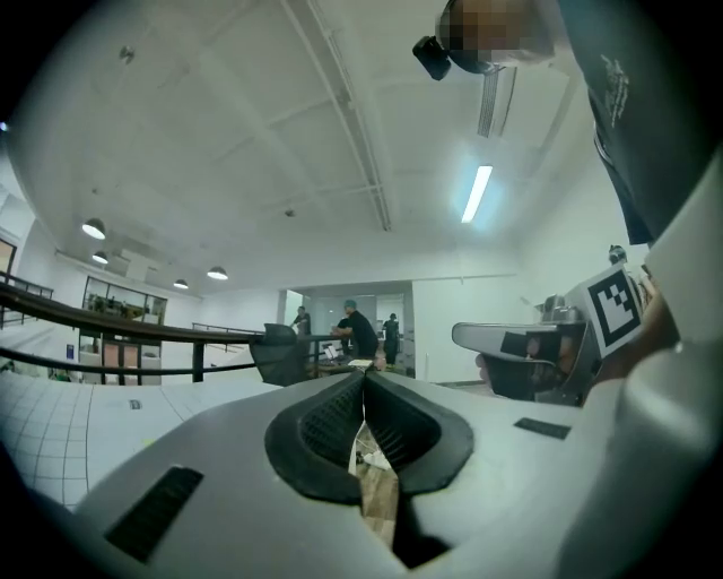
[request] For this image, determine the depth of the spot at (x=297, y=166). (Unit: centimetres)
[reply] around 223.9 cm
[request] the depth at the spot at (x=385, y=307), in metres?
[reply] around 4.969 m
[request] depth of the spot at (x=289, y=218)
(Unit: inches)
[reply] around 136.5 in
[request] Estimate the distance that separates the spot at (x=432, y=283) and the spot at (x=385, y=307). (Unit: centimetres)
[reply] around 201.2 cm
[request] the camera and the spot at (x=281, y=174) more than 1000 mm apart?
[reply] yes
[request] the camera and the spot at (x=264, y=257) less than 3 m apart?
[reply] no
